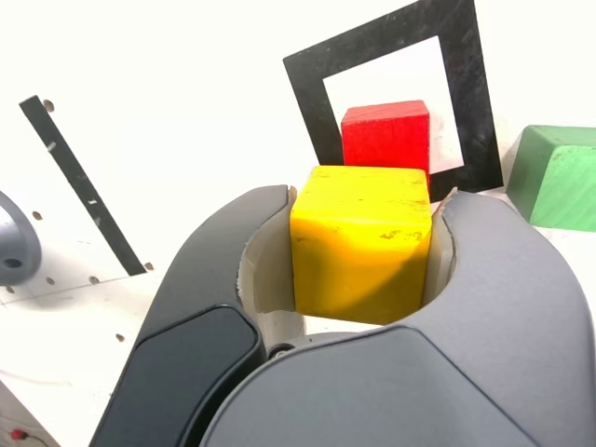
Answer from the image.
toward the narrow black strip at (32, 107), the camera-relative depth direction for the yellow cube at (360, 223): farther
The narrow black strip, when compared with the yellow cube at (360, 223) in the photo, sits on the left.
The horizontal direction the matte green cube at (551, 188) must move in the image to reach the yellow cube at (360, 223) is left.
